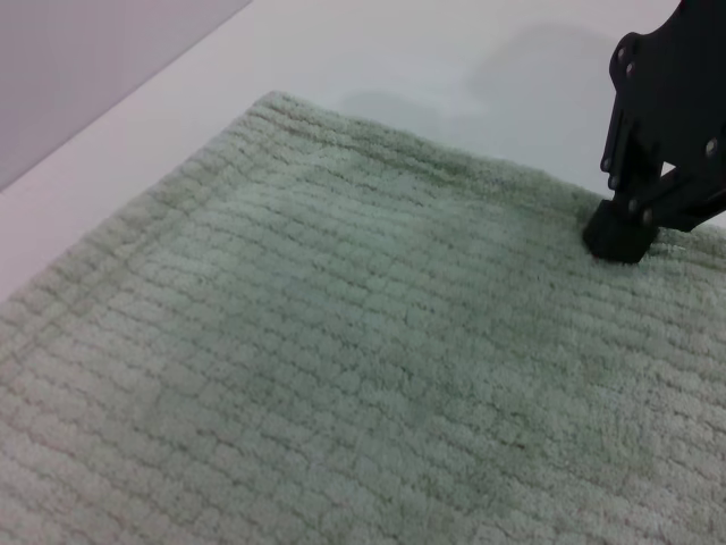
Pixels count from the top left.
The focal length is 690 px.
Query: Distance of the towel at (342, 342) from the lens?
Result: 0.232 metres
Query: Distance of the spot at (428, 235) from the lens?
Result: 0.265 metres
Query: Distance of the spot at (605, 506) from the lens?
Result: 0.190 metres
Query: Distance of the spot at (720, 50) from the lens?
Result: 0.199 metres
Query: Distance of the spot at (89, 126) from the lens?
Result: 0.329 metres
Query: Distance of the spot at (193, 261) from the lens?
Result: 0.261 metres
